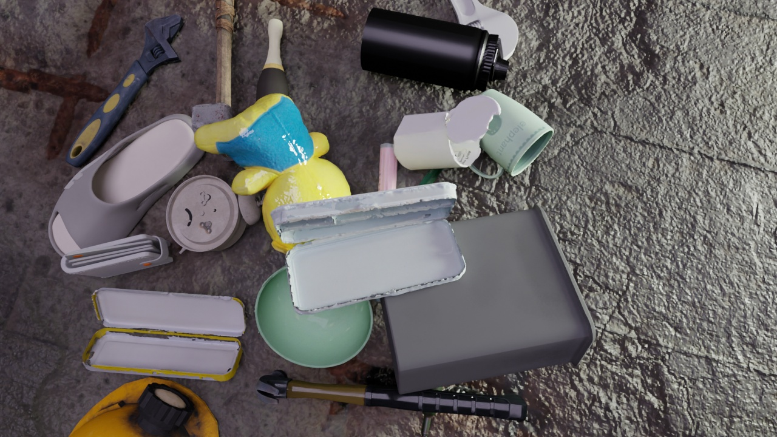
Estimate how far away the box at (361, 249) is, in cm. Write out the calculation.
Opposite edges: (286, 262), (455, 237)
True span across the view ≈ 19.2 cm
Span in pixels = √((455 − 286)² + (262 − 237)²) = 171 px
Focal length ≈ 560 px
Distance = focal length × true span ÷ span in pixels = 560 × 19.2 ÷ 171 = 62.9 cm
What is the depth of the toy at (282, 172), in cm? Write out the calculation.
Opposite edges: (200, 127), (292, 247)
True span across the view ≈ 19.2 cm
Span in pixels = √((292 − 200)² + (247 − 127)²) = 151 px
Distance = focal length × true span ÷ span in pixels = 560 × 19.2 ÷ 151 = 71.2 cm
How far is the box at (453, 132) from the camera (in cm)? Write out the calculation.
Opposite edges: (393, 142), (501, 111)
True span across the view ≈ 14.6 cm
Span in pixels = √((501 − 393)² + (142 − 111)²) = 112 px
Distance = focal length × true span ÷ span in pixels = 560 × 14.6 ÷ 112 = 73.0 cm
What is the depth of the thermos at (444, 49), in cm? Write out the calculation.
Opposite edges: (361, 38), (508, 65)
True span across the view ≈ 20.8 cm
Span in pixels = √((508 − 361)² + (65 − 38)²) = 149 px
Distance = focal length × true span ÷ span in pixels = 560 × 20.8 ÷ 149 = 78.2 cm
